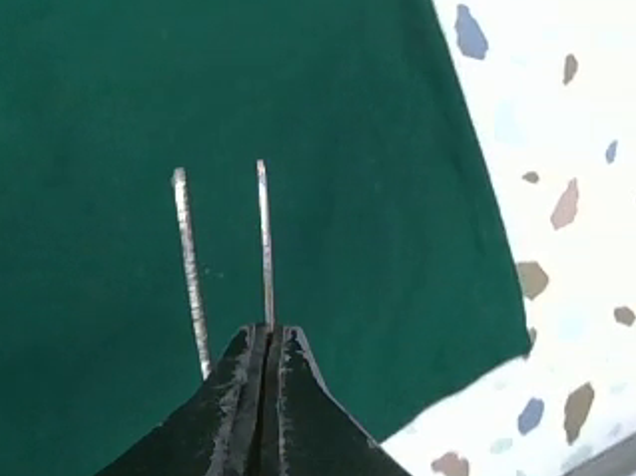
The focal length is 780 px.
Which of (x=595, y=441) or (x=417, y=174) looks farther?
(x=595, y=441)

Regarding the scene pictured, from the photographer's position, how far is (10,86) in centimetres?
21.5

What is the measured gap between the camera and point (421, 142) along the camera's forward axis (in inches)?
10.77

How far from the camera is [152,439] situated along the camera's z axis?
0.09 meters

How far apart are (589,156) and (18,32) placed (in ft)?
0.72

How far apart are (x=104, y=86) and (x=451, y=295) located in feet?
0.47

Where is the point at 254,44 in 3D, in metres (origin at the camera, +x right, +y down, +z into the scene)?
(-0.020, -0.061, 0.243)

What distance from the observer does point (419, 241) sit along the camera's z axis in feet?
0.91

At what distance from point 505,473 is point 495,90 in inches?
6.05

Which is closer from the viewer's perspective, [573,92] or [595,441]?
[573,92]

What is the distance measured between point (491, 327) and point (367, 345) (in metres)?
0.05

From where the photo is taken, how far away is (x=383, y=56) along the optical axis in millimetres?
263

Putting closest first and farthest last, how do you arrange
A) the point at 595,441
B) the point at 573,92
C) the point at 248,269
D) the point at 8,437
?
the point at 8,437, the point at 248,269, the point at 573,92, the point at 595,441

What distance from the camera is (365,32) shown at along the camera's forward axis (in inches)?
10.20

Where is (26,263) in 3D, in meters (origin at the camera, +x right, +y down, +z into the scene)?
(-0.084, 0.007, 0.223)

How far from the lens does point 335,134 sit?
260 millimetres

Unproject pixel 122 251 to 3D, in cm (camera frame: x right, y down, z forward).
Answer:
(-5.9, 0.4, 23.4)

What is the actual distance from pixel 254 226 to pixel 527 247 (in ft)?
0.38

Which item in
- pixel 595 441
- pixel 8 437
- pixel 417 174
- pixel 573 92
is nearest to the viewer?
pixel 8 437

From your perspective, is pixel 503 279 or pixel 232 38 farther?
pixel 503 279

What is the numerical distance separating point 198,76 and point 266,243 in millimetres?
57

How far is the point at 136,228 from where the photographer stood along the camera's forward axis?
0.23 m

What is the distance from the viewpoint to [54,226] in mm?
225
